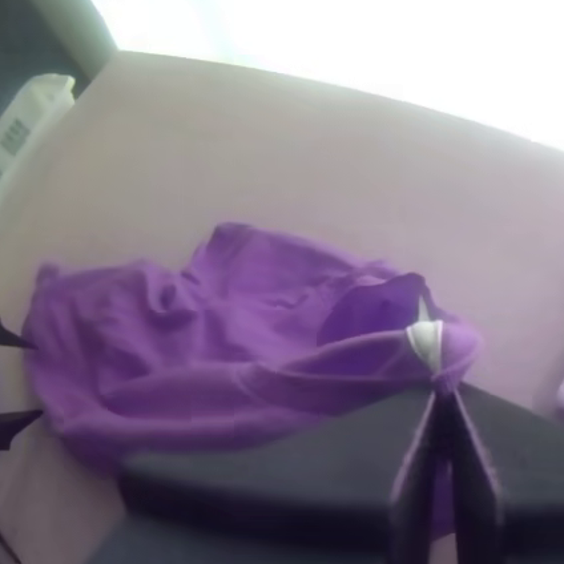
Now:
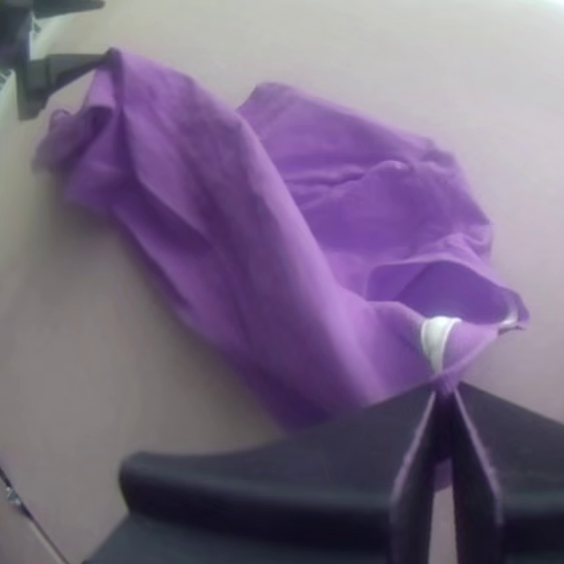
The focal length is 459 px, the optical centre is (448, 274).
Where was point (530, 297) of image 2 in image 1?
hidden
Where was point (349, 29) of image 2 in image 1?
[298, 167]
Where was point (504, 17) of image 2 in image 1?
[434, 148]
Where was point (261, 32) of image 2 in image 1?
[222, 167]
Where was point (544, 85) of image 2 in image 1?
[469, 215]
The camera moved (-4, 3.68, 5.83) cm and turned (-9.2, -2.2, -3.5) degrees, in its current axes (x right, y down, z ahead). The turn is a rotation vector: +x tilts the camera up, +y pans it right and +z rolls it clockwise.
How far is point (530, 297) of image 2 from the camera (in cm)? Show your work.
Same point in image 1: hidden, so can't triangulate
Estimated depth ≈ 31.8 cm
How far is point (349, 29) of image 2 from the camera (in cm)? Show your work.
Same point in image 1: (298, 167)
Lens distortion: too large to triangulate
Estimated depth ≈ 39.1 cm
